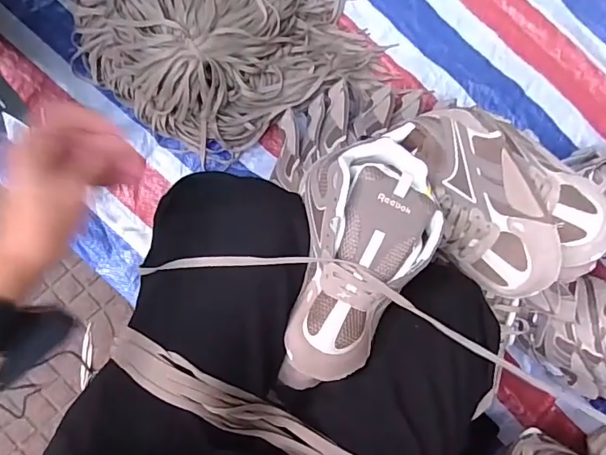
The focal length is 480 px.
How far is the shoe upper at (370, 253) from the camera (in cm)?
48.2
